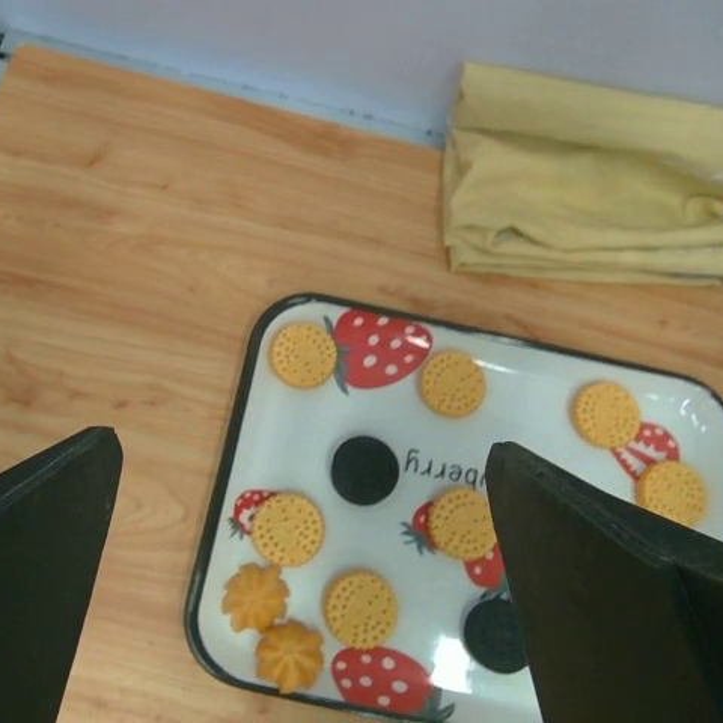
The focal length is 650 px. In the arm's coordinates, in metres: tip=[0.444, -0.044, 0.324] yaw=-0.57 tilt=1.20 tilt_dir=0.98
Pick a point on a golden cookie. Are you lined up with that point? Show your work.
Golden cookie: pixel (286, 533)
Going straight down, the gripper lands at: (270, 538)
Error right in the image: about 0.011 m
Error up in the image: about 0.003 m
Image right, in the arm's axes = (cos(yaw), sin(yaw)) = (cos(-0.57), sin(-0.57)) = (0.842, -0.540)
Image up, in the arm's axes = (-sin(yaw), cos(yaw)) = (0.540, 0.842)
Move = error right * image right + error up * image up = 0.011 * (0.842, -0.540) + 0.003 * (0.540, 0.842) = (0.011, -0.003) m
New position = tip + move = (0.444, -0.044) + (0.011, -0.003) = (0.455, -0.047) m
Length of the move = sqrt(0.011^2 + (-0.003)^2) = 0.011 m
Lined up (within 0.02 m)? 0.011 < 0.02, so yes
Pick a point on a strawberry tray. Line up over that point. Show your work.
Strawberry tray: pixel (414, 678)
Going straight down, the gripper lands at: (270, 538)
Error right in the image: about 0.096 m
Error up in the image: about -0.085 m
Image right, in the arm's axes = (cos(yaw), sin(yaw)) = (cos(-0.57), sin(-0.57)) = (0.842, -0.540)
Image up, in the arm's axes = (-sin(yaw), cos(yaw)) = (0.540, 0.842)
Move = error right * image right + error up * image up = 0.096 * (0.842, -0.540) + (-0.085) * (0.540, 0.842) = (0.035, -0.123) m
New position = tip + move = (0.444, -0.044) + (0.035, -0.123) = (0.479, -0.167) m
Length of the move = sqrt(0.035^2 + (-0.123)^2) = 0.128 m
Lined up before moving (within 0.02 m)? 0.128 >= 0.02, so no
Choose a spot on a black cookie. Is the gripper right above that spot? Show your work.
Black cookie: pixel (366, 466)
Going straight down, the gripper lands at: (270, 538)
Error right in the image: about 0.064 m
Error up in the image: about 0.050 m
Image right, in the arm's axes = (cos(yaw), sin(yaw)) = (cos(-0.57), sin(-0.57)) = (0.842, -0.540)
Image up, in the arm's axes = (-sin(yaw), cos(yaw)) = (0.540, 0.842)
Move = error right * image right + error up * image up = 0.064 * (0.842, -0.540) + 0.050 * (0.540, 0.842) = (0.081, 0.008) m
New position = tip + move = (0.444, -0.044) + (0.081, 0.008) = (0.525, -0.036) m
Length of the move = sqrt(0.081^2 + 0.008^2) = 0.081 m
Lined up (within 0.02 m)? 0.081 >= 0.02, so no
